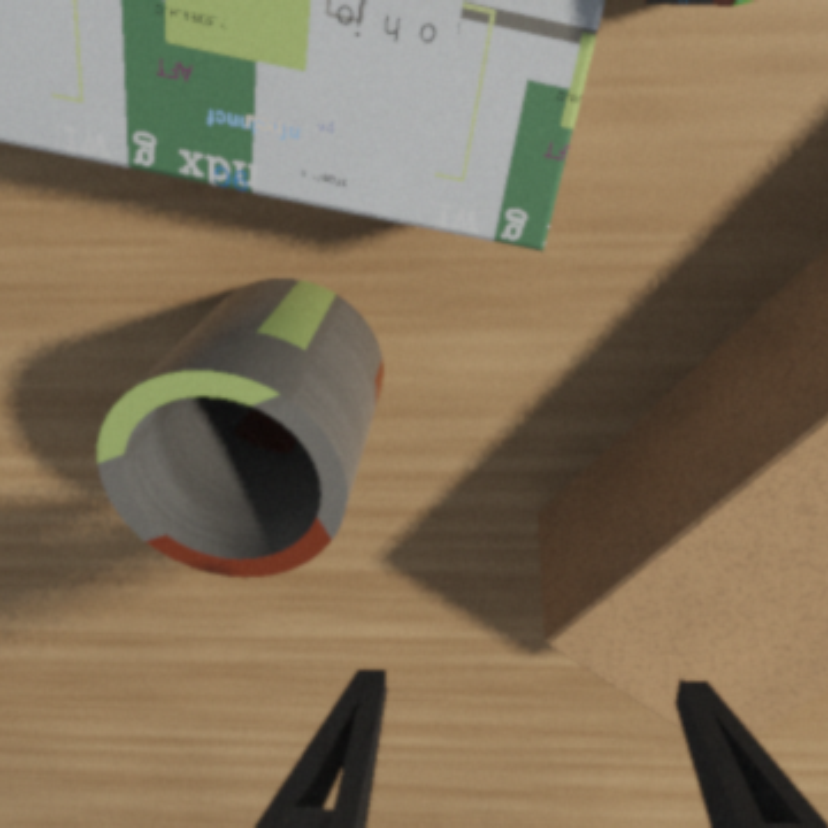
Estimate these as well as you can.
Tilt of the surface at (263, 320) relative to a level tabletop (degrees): 89
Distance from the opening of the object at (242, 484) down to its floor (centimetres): 4.8
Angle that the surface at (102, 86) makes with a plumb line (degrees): 90
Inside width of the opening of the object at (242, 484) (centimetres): 3.7
